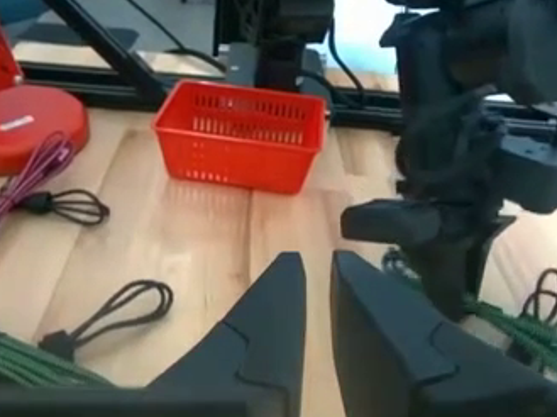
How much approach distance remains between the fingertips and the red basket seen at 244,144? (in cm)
36.2

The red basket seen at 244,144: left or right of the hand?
left

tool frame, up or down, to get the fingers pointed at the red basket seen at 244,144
down

